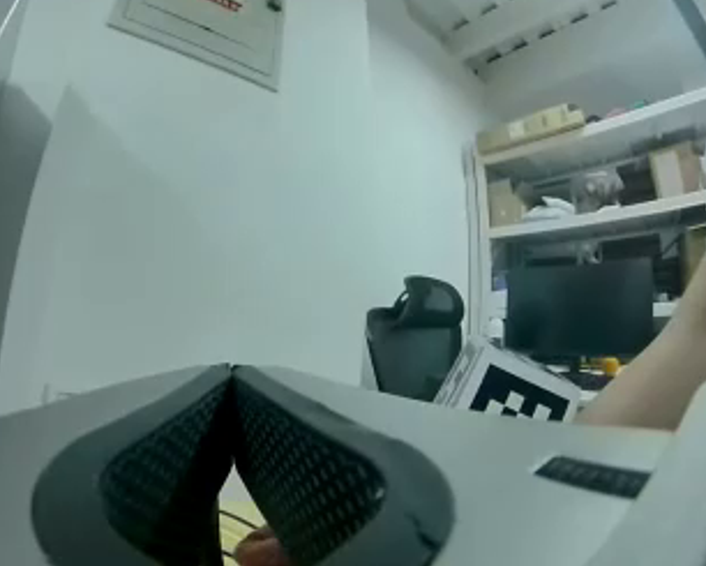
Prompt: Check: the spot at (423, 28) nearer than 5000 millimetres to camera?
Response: yes

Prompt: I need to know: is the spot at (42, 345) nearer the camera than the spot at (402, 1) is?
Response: yes

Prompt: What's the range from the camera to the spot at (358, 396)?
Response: ~102 millimetres

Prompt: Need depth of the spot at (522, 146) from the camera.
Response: ~1810 millimetres

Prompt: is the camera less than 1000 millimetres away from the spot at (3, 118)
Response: yes

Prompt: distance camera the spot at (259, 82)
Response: ~769 millimetres

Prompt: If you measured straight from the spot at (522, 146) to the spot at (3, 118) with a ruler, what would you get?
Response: ~2220 millimetres

